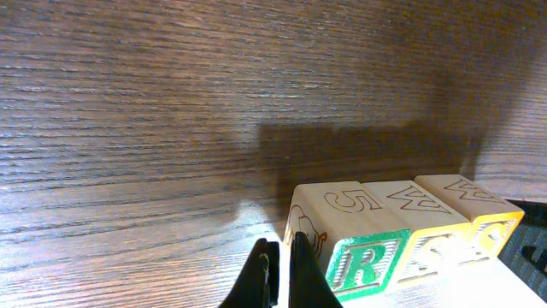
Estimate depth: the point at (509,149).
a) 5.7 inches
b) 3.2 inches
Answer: a
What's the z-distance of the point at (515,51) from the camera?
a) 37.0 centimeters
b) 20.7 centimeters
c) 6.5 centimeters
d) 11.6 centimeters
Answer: d
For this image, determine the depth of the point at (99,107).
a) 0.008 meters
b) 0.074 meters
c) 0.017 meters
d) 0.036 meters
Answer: b
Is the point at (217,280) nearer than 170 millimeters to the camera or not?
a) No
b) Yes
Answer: b
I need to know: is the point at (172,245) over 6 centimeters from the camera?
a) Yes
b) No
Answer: a
